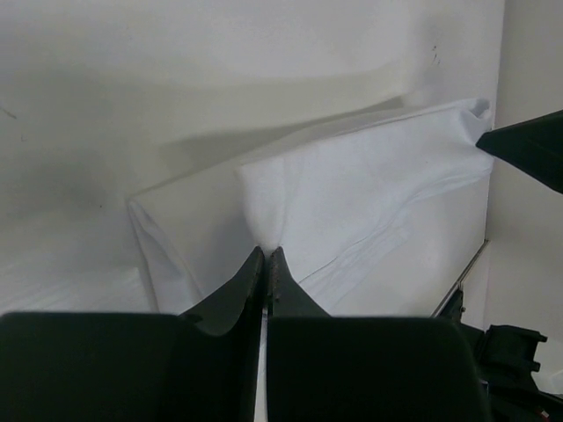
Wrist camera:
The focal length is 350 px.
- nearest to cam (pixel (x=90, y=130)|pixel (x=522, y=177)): pixel (x=90, y=130)
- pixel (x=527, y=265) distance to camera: 734 millimetres
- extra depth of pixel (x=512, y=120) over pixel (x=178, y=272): 442 millimetres
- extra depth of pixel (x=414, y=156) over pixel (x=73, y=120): 132 millimetres
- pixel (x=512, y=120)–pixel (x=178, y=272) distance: 700 millimetres
